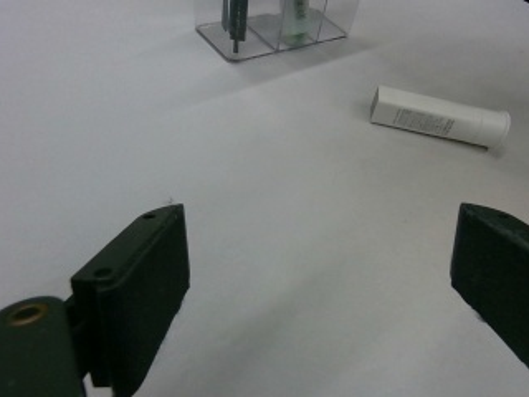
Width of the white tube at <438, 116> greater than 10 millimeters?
Yes.

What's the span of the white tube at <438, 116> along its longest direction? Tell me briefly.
Estimated 92 millimeters.

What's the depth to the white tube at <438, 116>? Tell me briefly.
237 millimeters, roughly.

